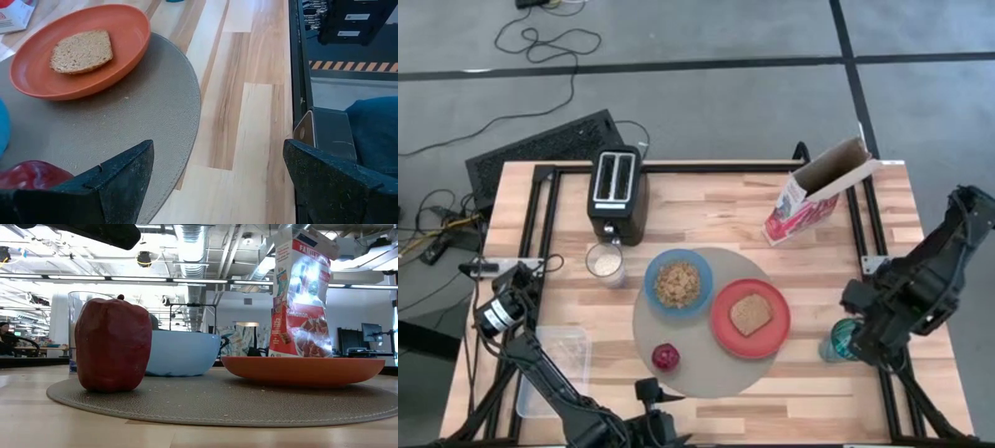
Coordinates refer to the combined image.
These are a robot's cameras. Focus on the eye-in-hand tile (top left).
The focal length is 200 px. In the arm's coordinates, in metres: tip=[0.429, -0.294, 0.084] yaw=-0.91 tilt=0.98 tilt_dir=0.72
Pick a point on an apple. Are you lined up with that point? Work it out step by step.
Apple: pixel (28, 176)
Where the gripper would land if lowered straight down: (221, 192)
Error right in the picture: about -0.126 m
Error up in the picture: about -0.004 m
Picture right, in the arm's axes = (cos(yaw), sin(yaw)) = (cos(-0.91), sin(-0.91)) = (0.614, -0.790)
Picture up, in the arm's axes = (-sin(yaw), cos(yaw)) = (0.790, 0.614)
Move = error right * picture right + error up * picture up = -0.126 * (0.614, -0.790) + (-0.004) * (0.790, 0.614) = (-0.081, 0.097) m
New position = tip + move = (0.429, -0.294) + (-0.081, 0.097) = (0.348, -0.197) m
Distance to move = sqrt((-0.081)^2 + 0.097^2) = 0.126 m
Lined up (within 0.02 m)? 0.126 >= 0.02, so no
